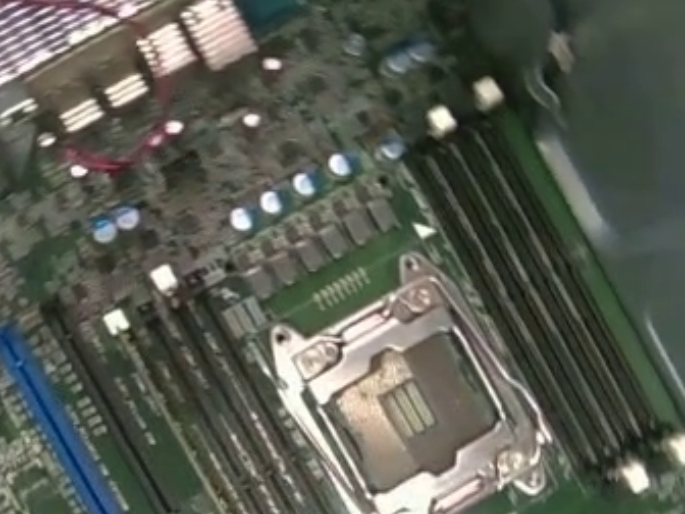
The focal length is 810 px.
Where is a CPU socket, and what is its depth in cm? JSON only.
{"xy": [408, 402], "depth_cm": 30.1}
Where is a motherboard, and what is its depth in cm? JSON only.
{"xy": [304, 366], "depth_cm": 29.6}
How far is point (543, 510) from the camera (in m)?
0.305
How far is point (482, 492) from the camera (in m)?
0.299
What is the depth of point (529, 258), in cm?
30.2
